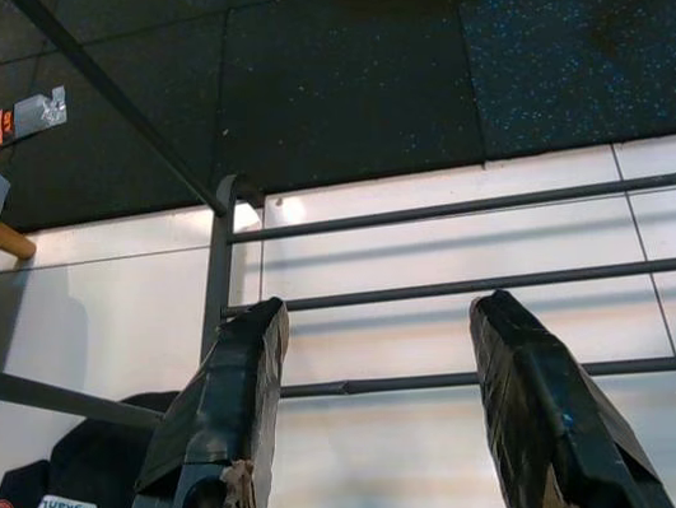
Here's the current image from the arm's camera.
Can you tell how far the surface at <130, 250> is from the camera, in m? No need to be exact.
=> 0.82
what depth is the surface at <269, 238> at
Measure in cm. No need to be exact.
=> 66
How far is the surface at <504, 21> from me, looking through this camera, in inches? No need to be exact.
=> 32
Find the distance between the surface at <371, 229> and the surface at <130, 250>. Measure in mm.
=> 391
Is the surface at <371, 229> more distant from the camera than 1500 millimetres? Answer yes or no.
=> No
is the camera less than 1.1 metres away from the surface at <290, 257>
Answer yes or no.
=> Yes
